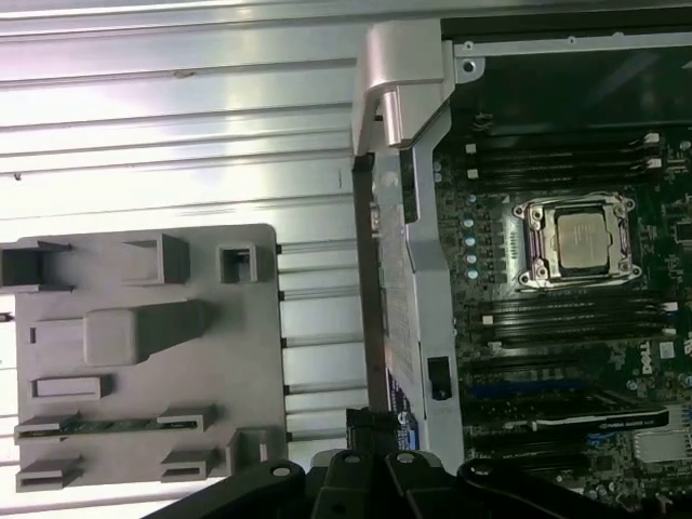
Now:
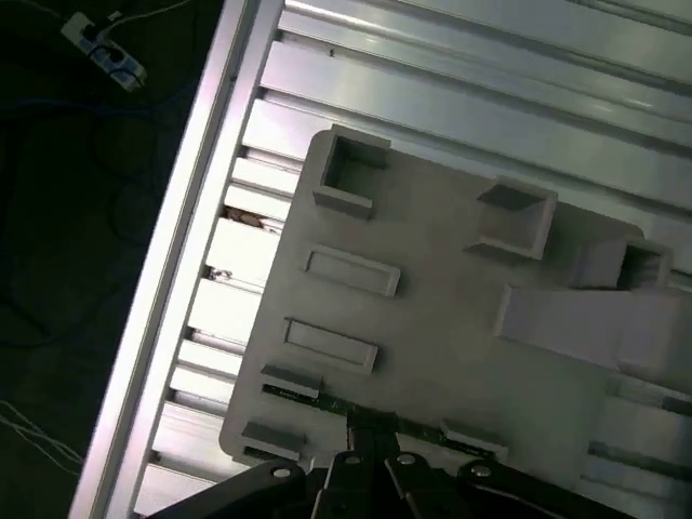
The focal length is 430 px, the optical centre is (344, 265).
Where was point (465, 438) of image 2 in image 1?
[170, 419]
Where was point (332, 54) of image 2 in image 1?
[19, 178]
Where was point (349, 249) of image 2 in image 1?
[66, 315]
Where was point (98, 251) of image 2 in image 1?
hidden
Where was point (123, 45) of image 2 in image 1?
out of view
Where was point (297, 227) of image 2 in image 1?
[25, 313]
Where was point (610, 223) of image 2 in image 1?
[244, 230]
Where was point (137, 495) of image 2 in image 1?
out of view
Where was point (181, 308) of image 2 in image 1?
out of view
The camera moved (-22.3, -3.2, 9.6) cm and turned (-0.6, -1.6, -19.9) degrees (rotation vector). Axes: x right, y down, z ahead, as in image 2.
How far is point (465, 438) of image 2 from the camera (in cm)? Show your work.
Match in image 1: (170, 419)
Lens distortion: small
With the camera's turn undone = (170, 419) rotated by (0.6, 1.6, 19.9) degrees = (144, 347)
Parallax in x = 144 - 465 = -321 px
Pixels from centre = 144 - 344 = -200 px
Depth = (focal length * move right - pixels from centre * move ahead) / parallax = (430 * (-22.3) - (-200) * 9.6) / (-321) = (-9589 - (-1920)) / (-321) = -7669 / (-321) = 23.9 cm
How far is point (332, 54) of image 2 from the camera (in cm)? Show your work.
Match in image 1: (19, 178)
Lens distortion: small
With the camera's turn undone = (19, 178) rotated by (0.6, 1.6, 19.9) degrees = (85, 73)
Parallax in x = 85 - 332 = -247 px
Pixels from centre = 85 - 344 = -259 px
Depth = (focal length * move right - pixels from centre * move ahead) / parallax = (430 * (-22.3) - (-259) * 9.6) / (-247) = (-9589 - (-2486.4)) / (-247) = -7102.6 / (-247) = 28.8 cm
